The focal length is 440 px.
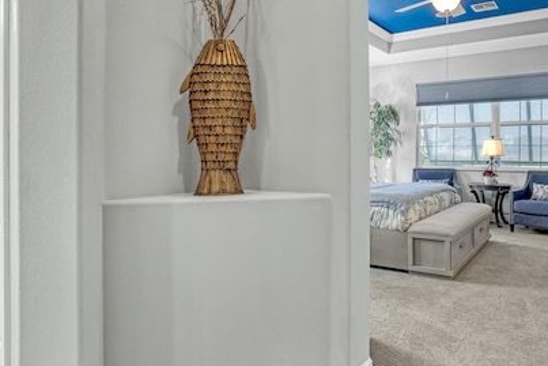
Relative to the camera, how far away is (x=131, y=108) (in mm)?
1988

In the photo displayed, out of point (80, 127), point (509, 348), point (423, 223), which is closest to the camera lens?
point (80, 127)

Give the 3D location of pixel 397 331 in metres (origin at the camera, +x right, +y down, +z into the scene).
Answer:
(0.78, 0.92, 2.77)

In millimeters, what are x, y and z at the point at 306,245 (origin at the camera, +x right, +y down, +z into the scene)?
(149, 276, 1980)

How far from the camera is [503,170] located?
6.56 m

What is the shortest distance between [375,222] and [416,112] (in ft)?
12.7

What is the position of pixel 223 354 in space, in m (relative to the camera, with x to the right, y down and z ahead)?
(-0.21, 0.73, 1.95)

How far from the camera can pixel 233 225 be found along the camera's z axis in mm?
1926

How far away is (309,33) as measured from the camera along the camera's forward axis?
2018 millimetres

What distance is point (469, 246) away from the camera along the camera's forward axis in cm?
438

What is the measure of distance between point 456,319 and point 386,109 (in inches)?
197

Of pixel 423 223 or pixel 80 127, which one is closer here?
pixel 80 127

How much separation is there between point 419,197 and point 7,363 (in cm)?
358

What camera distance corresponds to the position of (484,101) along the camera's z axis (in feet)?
21.9

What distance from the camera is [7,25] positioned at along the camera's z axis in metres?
1.64

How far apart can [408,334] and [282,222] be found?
1333 mm

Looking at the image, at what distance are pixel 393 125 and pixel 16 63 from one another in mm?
6717

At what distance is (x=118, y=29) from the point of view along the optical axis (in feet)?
6.37

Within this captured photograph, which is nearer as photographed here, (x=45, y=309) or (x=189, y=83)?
(x=45, y=309)

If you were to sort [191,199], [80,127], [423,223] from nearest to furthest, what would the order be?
[80,127]
[191,199]
[423,223]

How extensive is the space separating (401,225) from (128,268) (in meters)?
2.77

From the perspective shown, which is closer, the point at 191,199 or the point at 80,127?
the point at 80,127

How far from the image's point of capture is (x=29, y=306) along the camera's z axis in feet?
5.37
